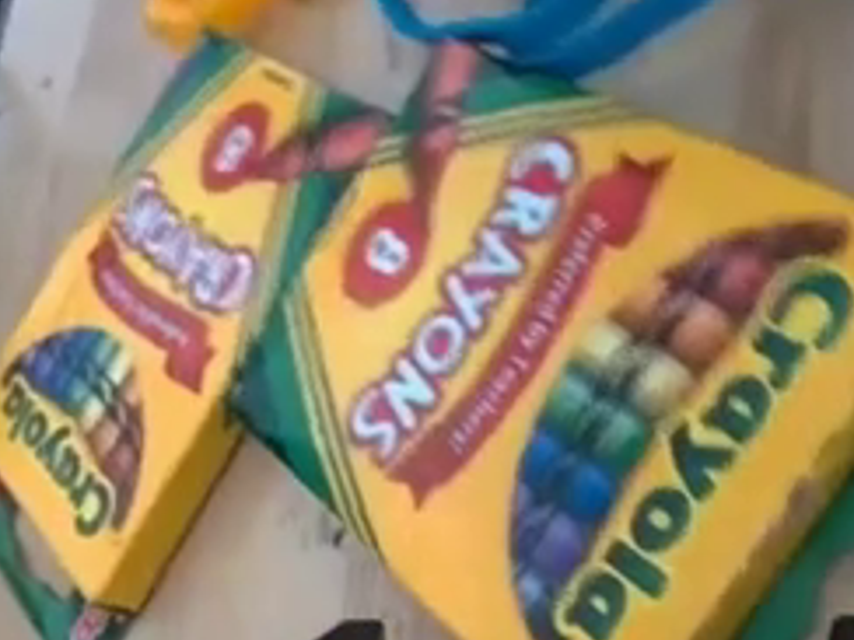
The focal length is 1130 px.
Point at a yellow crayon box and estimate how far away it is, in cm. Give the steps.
Pixel: (603, 337)
Edges: (414, 593), (733, 151)
Span in pixels = sqrt((733 - 414)^2 + (593 - 151)^2) = 545 px
True span: about 7.0 cm
Distance from the camera = focal length * true span / span in pixels = 1130 * 7.0 / 545 = 14.5 cm
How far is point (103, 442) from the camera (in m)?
0.205
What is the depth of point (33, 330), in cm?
23.2
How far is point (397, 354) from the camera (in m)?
0.166
